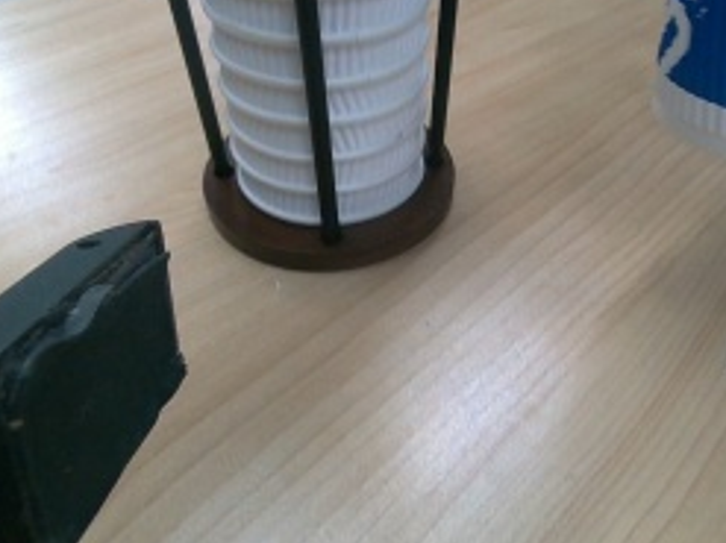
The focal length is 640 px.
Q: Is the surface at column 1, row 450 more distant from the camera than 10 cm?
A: no
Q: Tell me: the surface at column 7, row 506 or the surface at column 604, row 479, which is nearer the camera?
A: surface at column 7, row 506
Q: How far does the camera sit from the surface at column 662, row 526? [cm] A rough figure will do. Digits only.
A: 17
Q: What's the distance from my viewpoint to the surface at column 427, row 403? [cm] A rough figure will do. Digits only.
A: 20
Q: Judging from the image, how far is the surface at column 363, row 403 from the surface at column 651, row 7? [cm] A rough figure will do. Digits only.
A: 37
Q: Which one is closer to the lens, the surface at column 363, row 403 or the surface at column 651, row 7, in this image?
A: surface at column 363, row 403
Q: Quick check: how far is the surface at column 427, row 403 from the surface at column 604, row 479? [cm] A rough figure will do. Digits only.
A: 6
